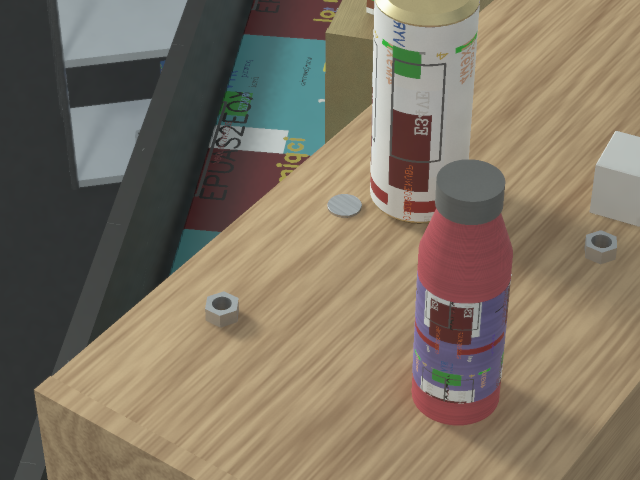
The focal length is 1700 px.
What's the depth to the bottle near (x=462, y=296)? Answer: The bottle near (x=462, y=296) sits about 755 mm away.
does the spot at (x=137, y=38) sit closer to the lens than the coin near (x=344, y=206) does Answer: No
What is the true 3D distance from the coin near (x=344, y=206) to the nut near (x=598, y=242)? Answer: About 139 mm, straight-line.
Let me know the depth of the nut near (x=598, y=242). Answer: About 907 mm.
Need depth of the spot at (x=487, y=289) from the camera. Answer: The spot at (x=487, y=289) sits about 755 mm away.
the depth at the spot at (x=412, y=306)? Answer: Maybe 873 mm.
i need the depth for the spot at (x=197, y=242) Answer: Roughly 1684 mm from the viewpoint.
